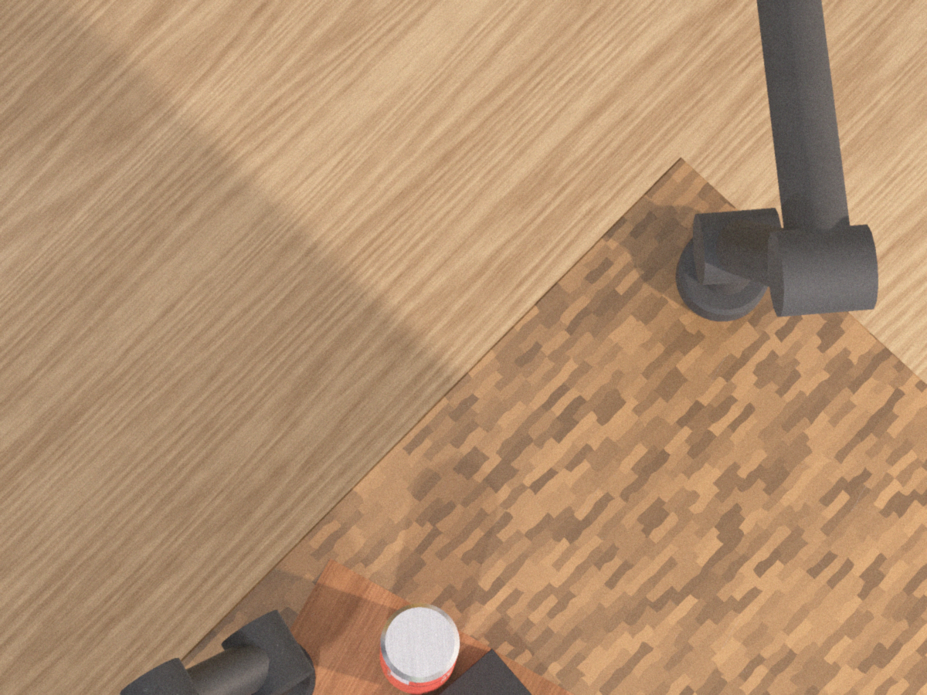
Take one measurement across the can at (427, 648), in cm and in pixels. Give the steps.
Actual size ≈ 6.5 cm
Edge pixels: (380, 648), (458, 648)
Apparent size = 458 - 380 = 78 px
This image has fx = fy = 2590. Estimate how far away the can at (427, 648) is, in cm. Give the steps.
Depth = focal length × actual size / apparent size = 2590 × 6.5 / 78 = 215.8 cm
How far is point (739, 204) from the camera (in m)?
3.22
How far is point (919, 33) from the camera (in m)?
3.28
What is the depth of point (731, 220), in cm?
221.9
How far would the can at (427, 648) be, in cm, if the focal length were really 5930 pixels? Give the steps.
Depth = focal length × actual size / apparent size = 5930 × 6.5 / 78 = 494.2 cm
